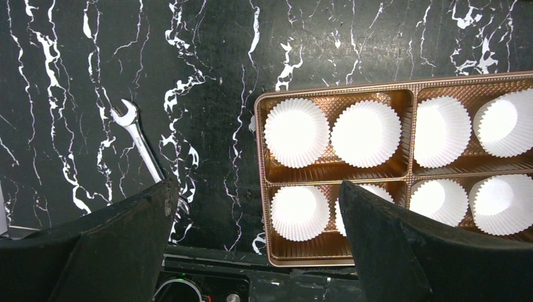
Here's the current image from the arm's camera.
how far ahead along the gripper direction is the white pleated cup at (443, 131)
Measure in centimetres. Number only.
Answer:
12.3
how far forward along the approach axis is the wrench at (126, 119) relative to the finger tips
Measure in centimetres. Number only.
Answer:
16.6
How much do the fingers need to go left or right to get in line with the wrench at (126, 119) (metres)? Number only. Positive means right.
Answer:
-0.166
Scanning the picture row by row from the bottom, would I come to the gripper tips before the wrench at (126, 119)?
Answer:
yes
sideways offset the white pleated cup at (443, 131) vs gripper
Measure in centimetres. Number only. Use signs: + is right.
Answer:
19.9
